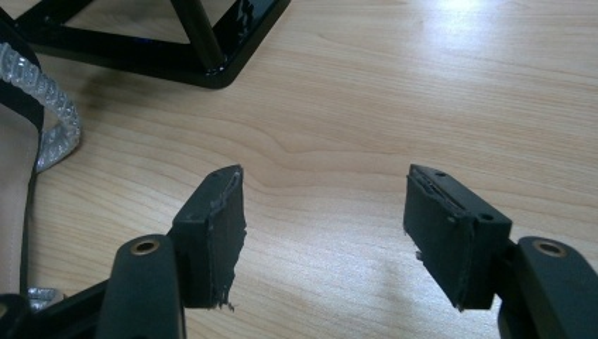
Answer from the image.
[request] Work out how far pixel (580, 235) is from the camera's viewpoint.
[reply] ~0.138 m
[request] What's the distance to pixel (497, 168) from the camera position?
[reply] ~0.160 m
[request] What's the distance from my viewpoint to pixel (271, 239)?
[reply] ~0.158 m
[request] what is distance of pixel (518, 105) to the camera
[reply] ~0.177 m
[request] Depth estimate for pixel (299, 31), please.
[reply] ~0.244 m
